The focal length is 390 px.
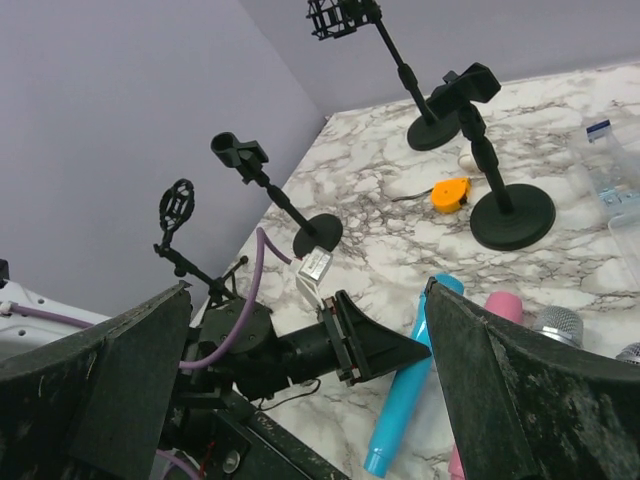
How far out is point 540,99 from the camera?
0.66 meters

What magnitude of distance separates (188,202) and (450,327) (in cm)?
62.9

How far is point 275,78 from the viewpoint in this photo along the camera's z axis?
3.240 feet

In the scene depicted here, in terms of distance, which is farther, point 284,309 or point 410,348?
point 284,309

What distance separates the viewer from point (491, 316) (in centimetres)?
10.7

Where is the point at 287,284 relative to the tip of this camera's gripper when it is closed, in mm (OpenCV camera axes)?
(-60, 60, 593)

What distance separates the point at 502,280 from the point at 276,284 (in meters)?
0.41

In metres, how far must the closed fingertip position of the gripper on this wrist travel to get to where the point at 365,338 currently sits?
0.30

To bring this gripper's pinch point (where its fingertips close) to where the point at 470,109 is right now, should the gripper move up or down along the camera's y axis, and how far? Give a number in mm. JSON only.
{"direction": "up", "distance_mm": 164}

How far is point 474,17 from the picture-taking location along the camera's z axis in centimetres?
67.2

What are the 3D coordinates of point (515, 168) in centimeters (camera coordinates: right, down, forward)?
(29.5, -11.3, 59.7)

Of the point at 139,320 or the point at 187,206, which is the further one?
the point at 187,206

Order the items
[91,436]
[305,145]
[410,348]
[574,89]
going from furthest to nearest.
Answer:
[305,145] > [574,89] > [410,348] > [91,436]

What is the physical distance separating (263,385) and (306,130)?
802 mm

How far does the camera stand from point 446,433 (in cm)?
43.2

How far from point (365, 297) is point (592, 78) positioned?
0.50 metres

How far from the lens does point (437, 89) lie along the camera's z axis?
0.42 m

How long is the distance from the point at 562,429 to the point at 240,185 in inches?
36.60

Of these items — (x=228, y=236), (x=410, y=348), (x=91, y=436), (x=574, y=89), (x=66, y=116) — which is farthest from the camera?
(x=228, y=236)

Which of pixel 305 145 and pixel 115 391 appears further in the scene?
pixel 305 145

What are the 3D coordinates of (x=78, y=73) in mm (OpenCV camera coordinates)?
(-443, -306, 704)

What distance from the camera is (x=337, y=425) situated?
513 millimetres

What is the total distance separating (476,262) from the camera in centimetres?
53.9

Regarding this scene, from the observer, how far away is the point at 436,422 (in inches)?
17.53

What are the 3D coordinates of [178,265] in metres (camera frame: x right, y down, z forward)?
(-0.254, 0.041, 0.691)

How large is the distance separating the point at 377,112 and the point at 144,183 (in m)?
0.55

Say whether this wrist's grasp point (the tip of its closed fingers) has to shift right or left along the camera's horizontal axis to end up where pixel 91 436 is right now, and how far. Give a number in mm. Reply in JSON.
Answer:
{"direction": "left", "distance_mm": 45}
